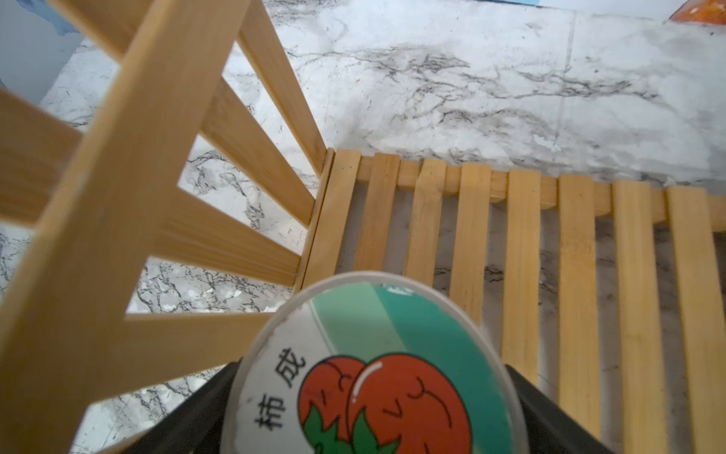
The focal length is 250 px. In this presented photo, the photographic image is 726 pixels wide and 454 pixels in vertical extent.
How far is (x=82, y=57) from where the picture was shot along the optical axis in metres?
0.288

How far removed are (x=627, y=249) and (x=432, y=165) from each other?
12.7 centimetres

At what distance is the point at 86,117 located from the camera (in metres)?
0.262

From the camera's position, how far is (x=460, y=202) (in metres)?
0.175

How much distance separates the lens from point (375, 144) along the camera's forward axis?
0.214m

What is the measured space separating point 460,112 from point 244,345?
219 mm

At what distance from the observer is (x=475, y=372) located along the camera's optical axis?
65 mm

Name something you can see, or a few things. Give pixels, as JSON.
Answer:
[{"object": "jar", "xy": [393, 353]}]

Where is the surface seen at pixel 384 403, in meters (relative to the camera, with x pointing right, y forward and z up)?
(0.005, 0.064, -0.041)

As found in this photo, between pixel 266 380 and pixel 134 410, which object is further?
pixel 134 410

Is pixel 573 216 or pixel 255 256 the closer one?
pixel 255 256

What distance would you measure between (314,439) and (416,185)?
5.93 inches

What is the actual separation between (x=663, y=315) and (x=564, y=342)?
67 mm

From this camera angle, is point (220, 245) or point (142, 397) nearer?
point (220, 245)

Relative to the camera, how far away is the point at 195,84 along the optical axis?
75 mm

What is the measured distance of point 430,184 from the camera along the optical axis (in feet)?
0.592

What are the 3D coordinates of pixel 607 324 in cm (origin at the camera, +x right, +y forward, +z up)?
(14.8, 15.5, -5.3)

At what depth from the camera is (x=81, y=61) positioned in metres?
0.286
